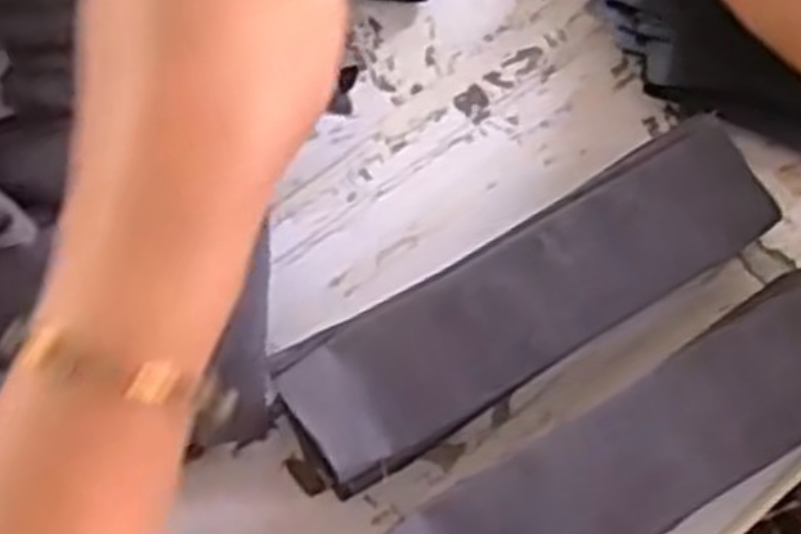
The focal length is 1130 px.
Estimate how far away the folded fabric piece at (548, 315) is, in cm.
41.2
